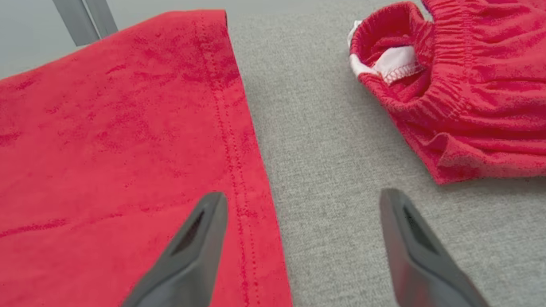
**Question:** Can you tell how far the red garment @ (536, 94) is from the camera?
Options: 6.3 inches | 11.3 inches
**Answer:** 6.3 inches

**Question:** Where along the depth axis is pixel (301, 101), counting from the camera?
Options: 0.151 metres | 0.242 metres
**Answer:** 0.242 metres

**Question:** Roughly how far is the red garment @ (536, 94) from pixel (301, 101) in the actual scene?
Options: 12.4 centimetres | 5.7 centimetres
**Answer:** 12.4 centimetres

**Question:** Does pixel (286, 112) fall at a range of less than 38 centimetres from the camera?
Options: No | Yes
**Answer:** Yes

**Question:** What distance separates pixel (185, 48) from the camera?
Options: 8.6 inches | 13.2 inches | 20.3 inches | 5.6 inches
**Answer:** 8.6 inches

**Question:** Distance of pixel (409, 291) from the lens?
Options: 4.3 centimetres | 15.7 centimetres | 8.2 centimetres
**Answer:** 8.2 centimetres

